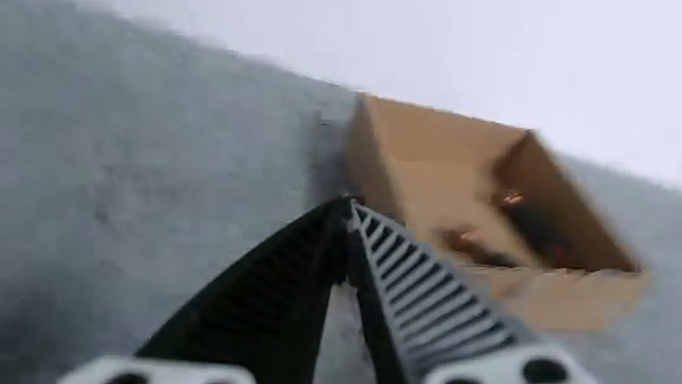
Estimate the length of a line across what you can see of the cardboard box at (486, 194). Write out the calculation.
True size ≈ 20.5 cm
Edges: (360, 101), (633, 303)
Size in the image = √((633 − 360)² + (303 − 101)²) = 340 px
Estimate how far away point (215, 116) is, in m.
0.364
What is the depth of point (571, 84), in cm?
48.9
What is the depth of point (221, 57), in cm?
43.4
